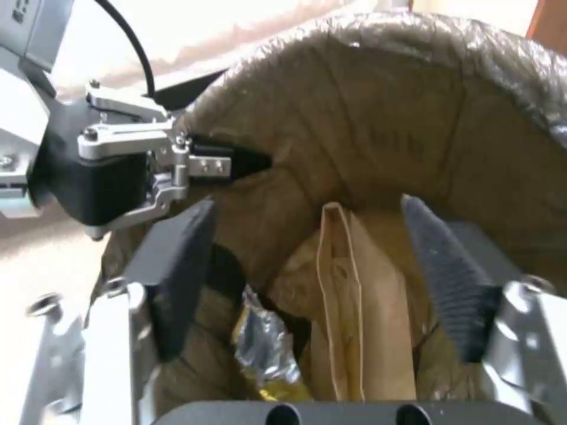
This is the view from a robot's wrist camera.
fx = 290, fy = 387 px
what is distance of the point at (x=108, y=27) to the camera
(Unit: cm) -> 64.3
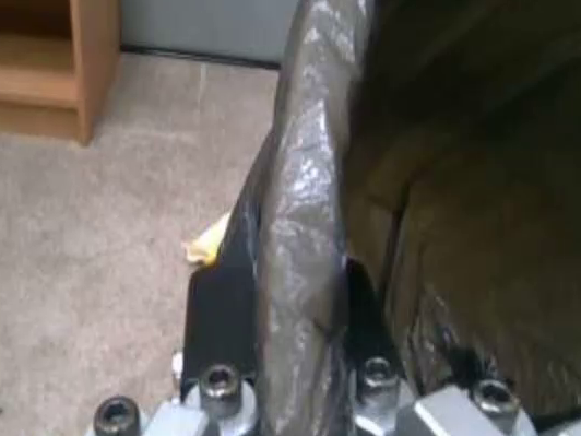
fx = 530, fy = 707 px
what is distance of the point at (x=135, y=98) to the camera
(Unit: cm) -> 107.8
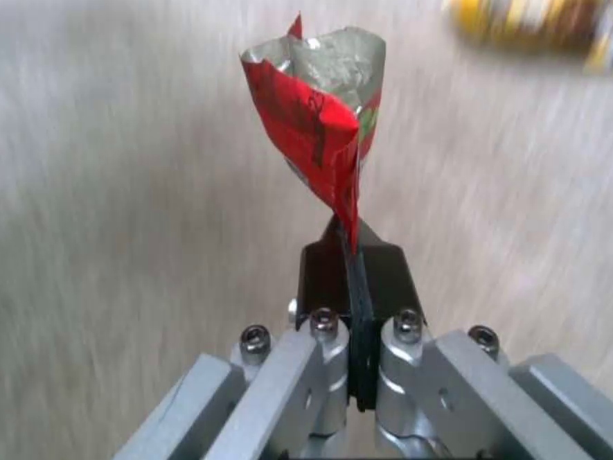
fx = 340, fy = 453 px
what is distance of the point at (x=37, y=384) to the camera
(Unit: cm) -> 15.4
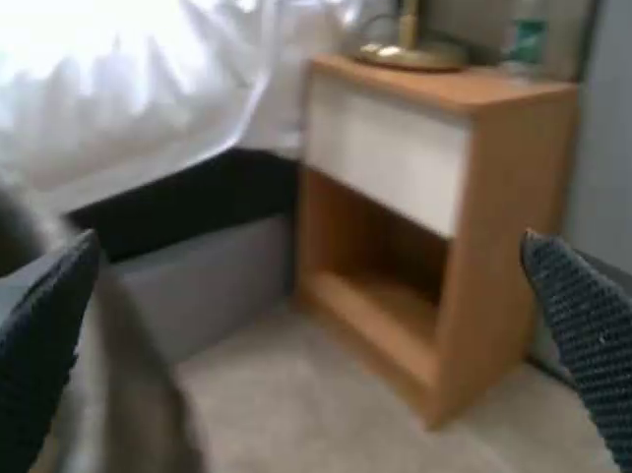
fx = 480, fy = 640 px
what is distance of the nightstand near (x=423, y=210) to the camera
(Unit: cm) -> 80.0
